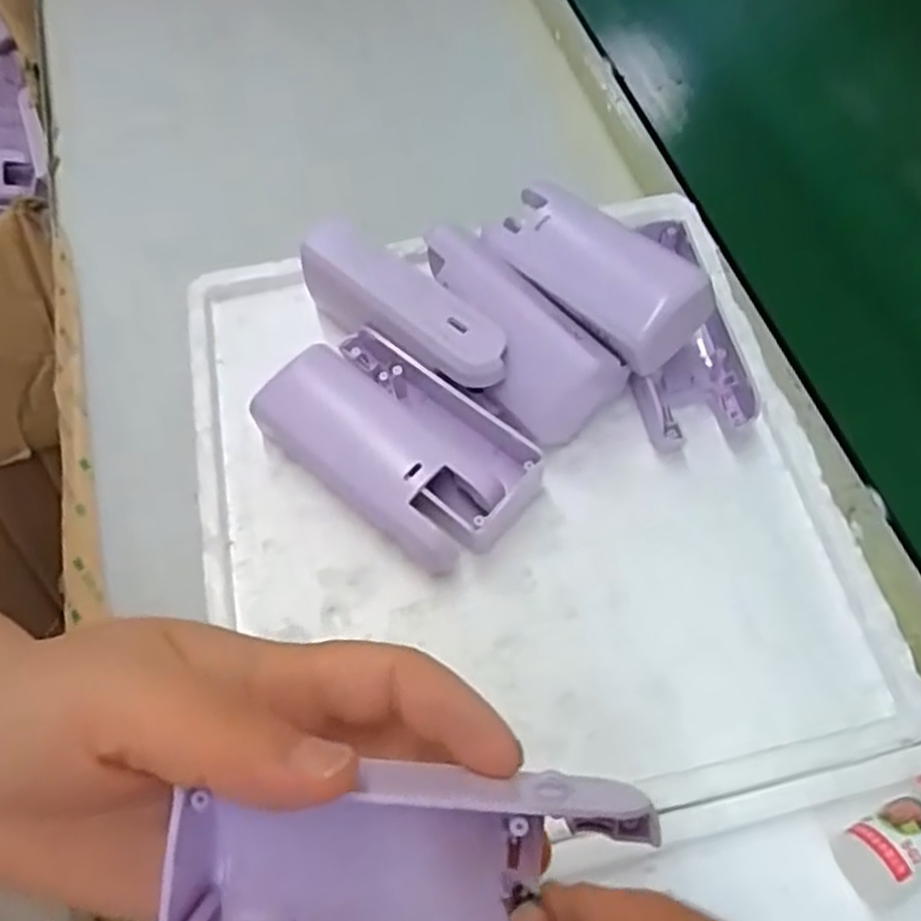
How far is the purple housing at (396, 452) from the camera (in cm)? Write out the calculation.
Endpoints: (296, 356), (506, 531)
True span ≈ 11.3 cm
Apparent span = √((506 - 296)² + (531 - 356)²) = 273 px
Focal length ≈ 790 px
Distance = focal length × true span / apparent span = 790 × 11.3 / 273 = 32.7 cm
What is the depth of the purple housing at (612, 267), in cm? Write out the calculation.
Endpoints: (522, 191), (692, 337)
True span ≈ 9.5 cm
Apparent span = √((692 - 522)² + (337 - 191)²) = 224 px
Distance = focal length × true span / apparent span = 790 × 9.5 / 224 = 33.5 cm
